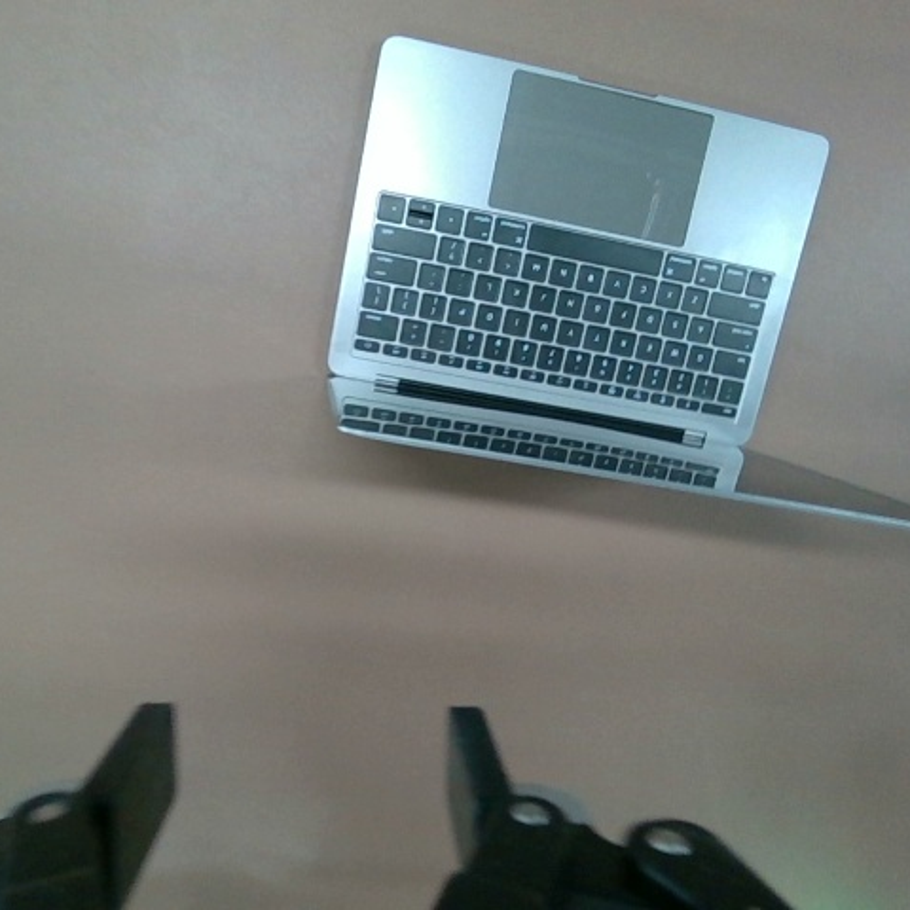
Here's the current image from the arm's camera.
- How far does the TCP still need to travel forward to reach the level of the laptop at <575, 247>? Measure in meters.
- about 0.330 meters
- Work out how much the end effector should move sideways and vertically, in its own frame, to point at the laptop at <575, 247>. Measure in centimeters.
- right by 15.2 centimeters; up by 17.5 centimeters
